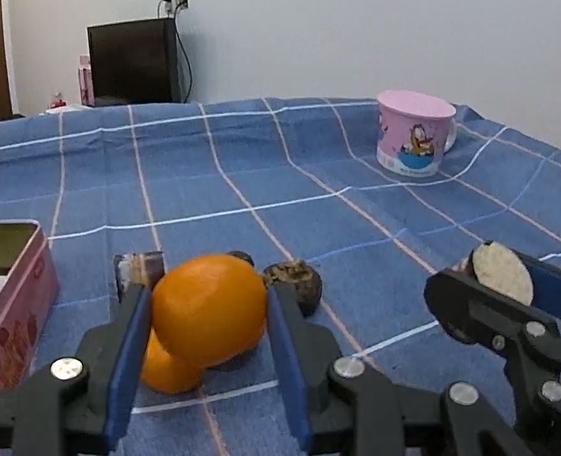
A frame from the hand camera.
> For the spot at pixel <495, 30> and the spot at pixel <117, 207>, which is farther from the camera?
the spot at pixel <495, 30>
> What's the distance from my viewpoint to the spot at pixel <92, 78> in millimetres?
1911 millimetres
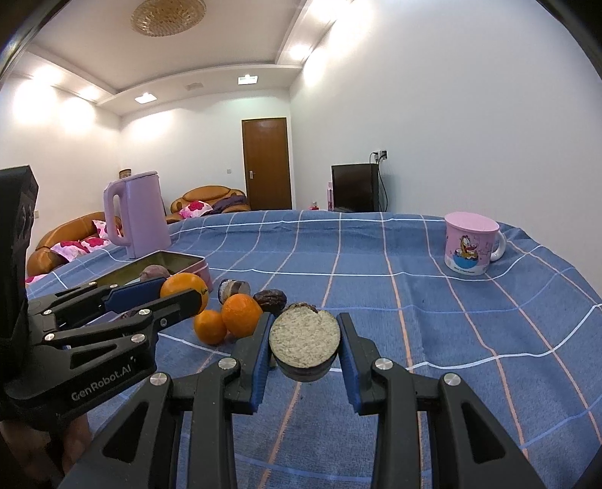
> For the spot at pixel <303, 316> and the spot at pixel <245, 206>, which is farther from the camera?
the spot at pixel <245, 206>
> What's the distance from my viewpoint to the spot at pixel <209, 190> in millimetres?
3863 millimetres
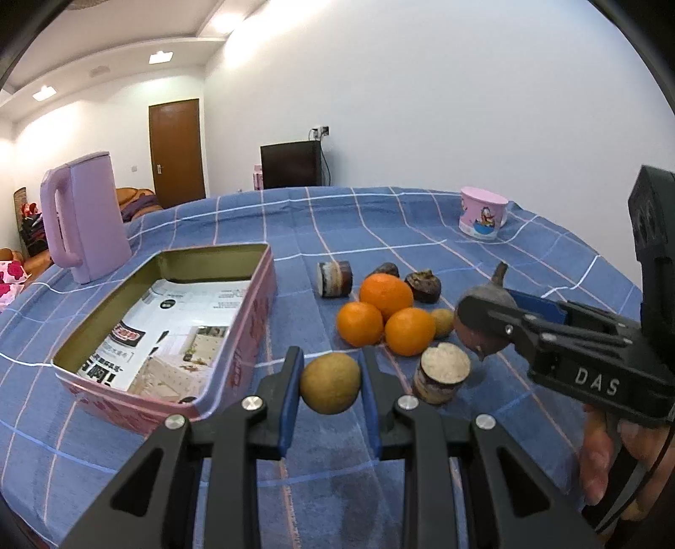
> For the spot at pixel <350, 95> and the spot at pixel <447, 180>, which is farther from the camera?
the spot at pixel <350, 95>
> What's the distance from my viewpoint to the spot at pixel <246, 304> in millimetres?
173 millimetres
